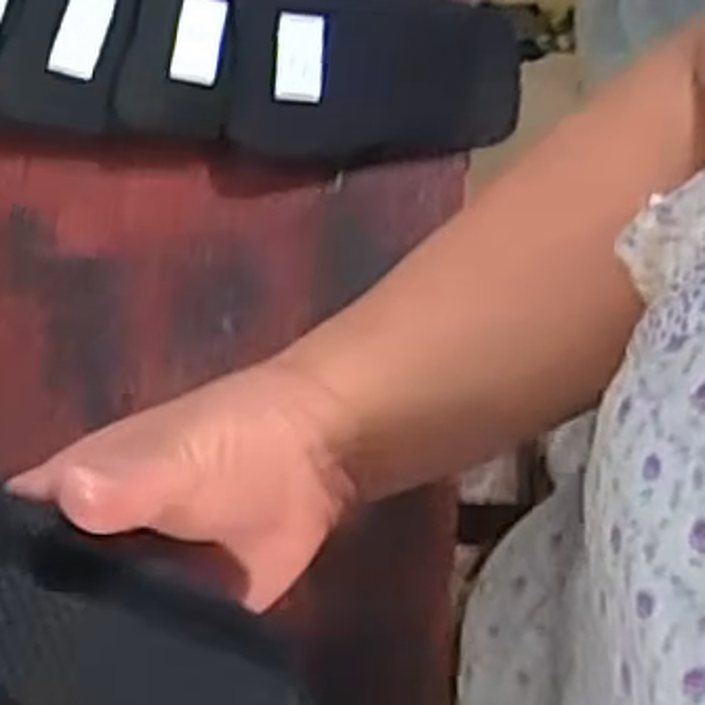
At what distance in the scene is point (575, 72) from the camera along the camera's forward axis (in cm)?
149.0

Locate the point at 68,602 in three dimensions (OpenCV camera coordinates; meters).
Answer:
(-0.075, 0.066, 0.330)

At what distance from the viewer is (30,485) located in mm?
388

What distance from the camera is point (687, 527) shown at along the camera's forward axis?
1.067 feet

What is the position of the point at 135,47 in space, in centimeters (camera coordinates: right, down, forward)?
(-10.1, -14.3, 56.7)

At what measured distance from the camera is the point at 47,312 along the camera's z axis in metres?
0.545

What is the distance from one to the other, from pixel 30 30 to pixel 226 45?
0.304ft

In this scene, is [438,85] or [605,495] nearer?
[605,495]

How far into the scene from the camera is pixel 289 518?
40.0 centimetres

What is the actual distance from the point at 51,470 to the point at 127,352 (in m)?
0.160

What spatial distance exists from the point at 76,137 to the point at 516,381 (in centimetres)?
24.9

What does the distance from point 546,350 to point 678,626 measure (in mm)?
116

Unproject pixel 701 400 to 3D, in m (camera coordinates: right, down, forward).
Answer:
(0.086, 0.011, 0.328)

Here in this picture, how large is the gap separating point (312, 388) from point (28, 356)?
0.636ft

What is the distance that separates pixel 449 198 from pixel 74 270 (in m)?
0.175

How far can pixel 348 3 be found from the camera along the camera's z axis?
58.9 cm

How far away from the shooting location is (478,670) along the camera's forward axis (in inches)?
20.76

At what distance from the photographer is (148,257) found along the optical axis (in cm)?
55.8

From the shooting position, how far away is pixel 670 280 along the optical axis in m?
0.367
